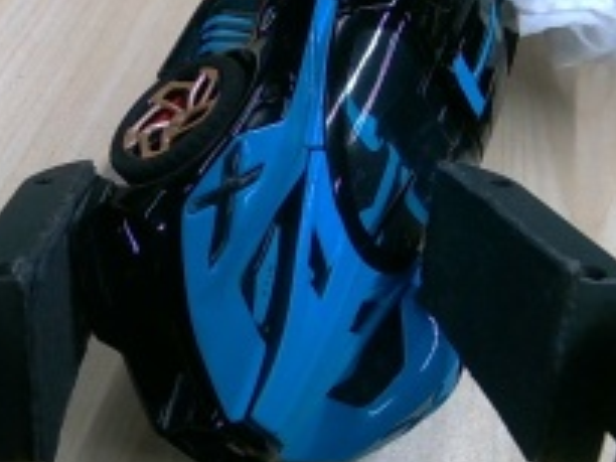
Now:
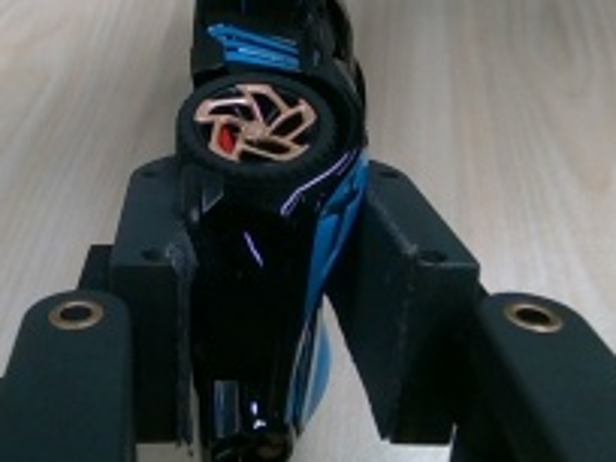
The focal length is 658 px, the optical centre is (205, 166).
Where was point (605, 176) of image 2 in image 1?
[599, 218]
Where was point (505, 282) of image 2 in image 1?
hidden
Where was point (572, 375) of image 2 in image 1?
on the gripper
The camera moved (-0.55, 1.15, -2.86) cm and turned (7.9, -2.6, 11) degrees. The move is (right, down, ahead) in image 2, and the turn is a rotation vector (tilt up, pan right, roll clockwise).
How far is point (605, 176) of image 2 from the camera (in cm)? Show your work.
In image 1: (599, 218)
Lens distortion: small
With the camera's turn undone = (599, 218) rotated by (-7.9, 2.6, -11) degrees = (658, 230)
Shift in y = 230 - 176 = 54 px
Pixels from centre = 230 - 166 = 64 px
Depth = (focal length · move down - pixels from centre · move ahead) / shift = (658 · 1.15 - 64 · (-2.86)) / 54 = (756.7 - (-183.04)) / 54 = 939.74 / 54 = 17.4 cm
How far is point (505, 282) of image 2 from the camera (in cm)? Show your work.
In image 1: hidden, so can't triangulate
Depth ≈ 15.5 cm
